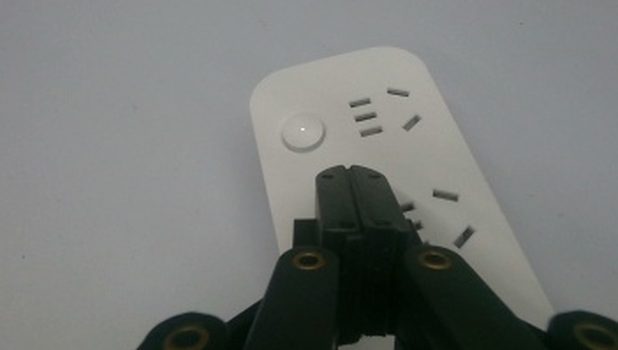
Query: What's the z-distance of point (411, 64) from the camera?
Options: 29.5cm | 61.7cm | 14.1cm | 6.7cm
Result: 14.1cm
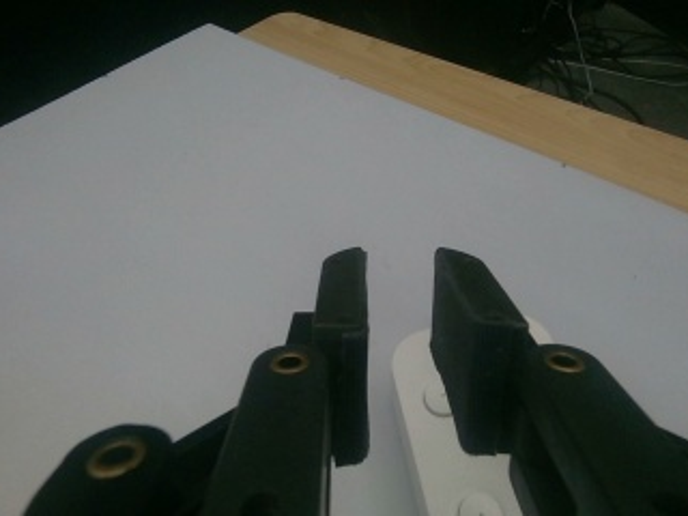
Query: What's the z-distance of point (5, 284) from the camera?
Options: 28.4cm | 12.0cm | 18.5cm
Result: 28.4cm
